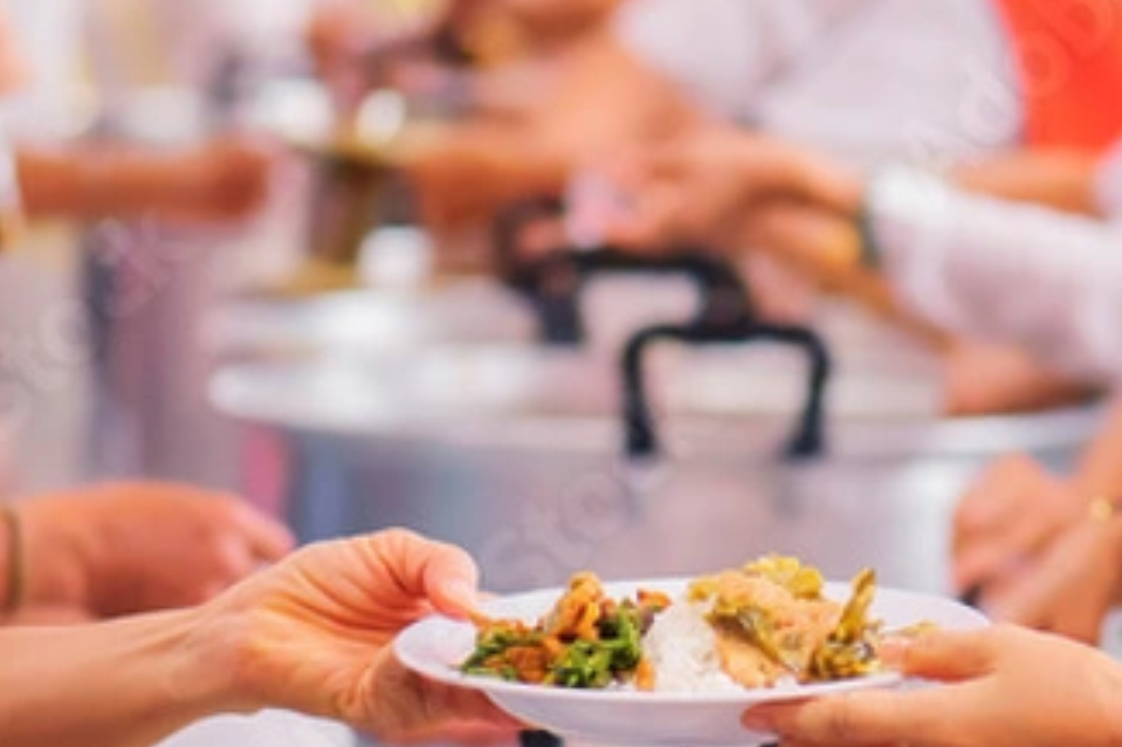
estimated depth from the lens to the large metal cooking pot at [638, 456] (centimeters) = 258
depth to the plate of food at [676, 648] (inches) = 65
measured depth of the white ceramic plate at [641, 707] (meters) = 1.57
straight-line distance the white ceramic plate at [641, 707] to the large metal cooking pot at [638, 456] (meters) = 1.02
